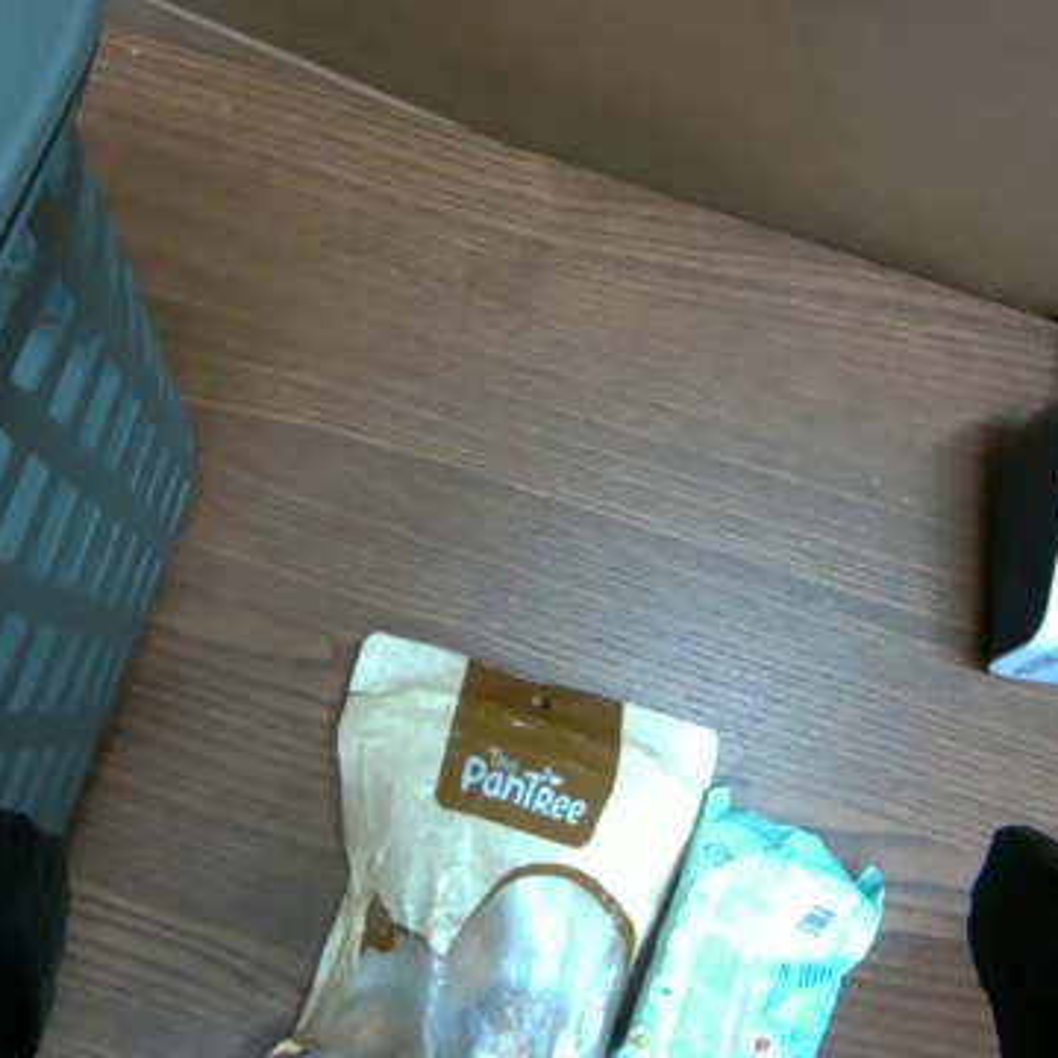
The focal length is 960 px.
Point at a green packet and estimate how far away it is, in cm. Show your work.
Location: (774, 921)
Edge pixels: (666, 920), (840, 983)
Size in the image = sqrt((840 - 666)^2 + (983 - 920)^2) = 185 px
Physical size: about 7.4 cm
Distance = focal length * physical size / size in the image = 960 * 7.4 / 185 = 38.4 cm
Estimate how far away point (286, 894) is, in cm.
38.6
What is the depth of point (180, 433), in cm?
35.4
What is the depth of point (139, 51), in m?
0.47
